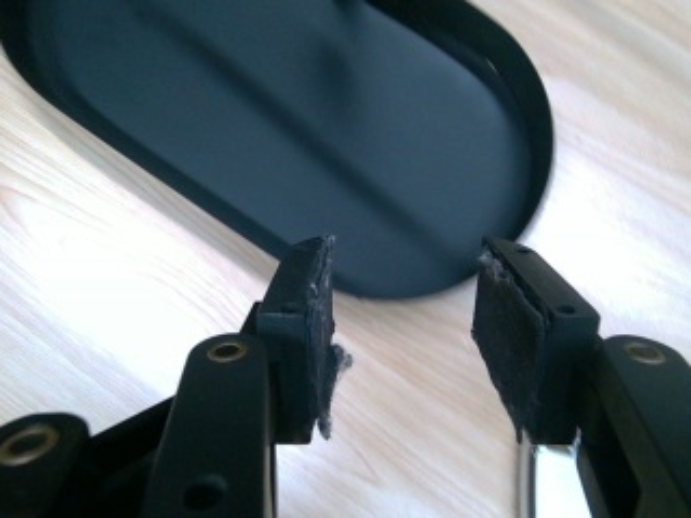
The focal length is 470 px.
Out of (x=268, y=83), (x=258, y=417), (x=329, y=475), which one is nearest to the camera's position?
(x=258, y=417)

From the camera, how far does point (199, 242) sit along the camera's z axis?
9.65 inches

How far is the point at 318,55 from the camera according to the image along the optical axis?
252mm

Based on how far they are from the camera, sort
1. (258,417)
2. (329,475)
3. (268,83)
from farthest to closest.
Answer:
(268,83) > (329,475) > (258,417)

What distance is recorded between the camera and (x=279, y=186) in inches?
9.66

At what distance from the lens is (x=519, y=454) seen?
22.8 centimetres

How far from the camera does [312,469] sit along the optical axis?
231 mm

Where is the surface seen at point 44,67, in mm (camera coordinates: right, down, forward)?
(-160, -102, 256)

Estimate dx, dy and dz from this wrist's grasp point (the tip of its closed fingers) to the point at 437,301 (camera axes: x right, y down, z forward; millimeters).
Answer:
(33, 15, 126)

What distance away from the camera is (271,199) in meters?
0.24

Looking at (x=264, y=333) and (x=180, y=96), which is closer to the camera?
(x=264, y=333)

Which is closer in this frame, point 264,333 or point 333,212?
point 264,333

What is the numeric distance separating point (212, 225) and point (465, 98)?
5.87 inches

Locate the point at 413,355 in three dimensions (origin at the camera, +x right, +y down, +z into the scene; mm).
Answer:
(34, 48, 235)

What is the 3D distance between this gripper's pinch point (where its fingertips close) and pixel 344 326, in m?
0.13

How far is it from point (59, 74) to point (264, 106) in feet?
0.37

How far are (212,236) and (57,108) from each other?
0.11 meters

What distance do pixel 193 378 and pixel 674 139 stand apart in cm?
28.0

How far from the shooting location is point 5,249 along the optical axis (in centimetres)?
24.8

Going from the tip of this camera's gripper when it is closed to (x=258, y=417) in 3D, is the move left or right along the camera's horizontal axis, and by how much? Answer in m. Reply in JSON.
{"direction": "left", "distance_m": 0.025}

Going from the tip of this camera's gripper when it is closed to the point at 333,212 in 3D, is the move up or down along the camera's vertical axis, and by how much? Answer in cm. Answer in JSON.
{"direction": "up", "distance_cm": 3.0}

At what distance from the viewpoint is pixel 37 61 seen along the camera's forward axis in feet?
0.84

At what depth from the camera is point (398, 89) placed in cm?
24.9

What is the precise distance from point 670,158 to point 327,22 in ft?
0.65

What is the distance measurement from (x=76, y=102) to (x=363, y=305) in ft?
0.61

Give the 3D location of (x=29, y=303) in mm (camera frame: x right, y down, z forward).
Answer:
(-161, 23, 245)

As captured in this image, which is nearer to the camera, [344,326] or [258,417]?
[258,417]
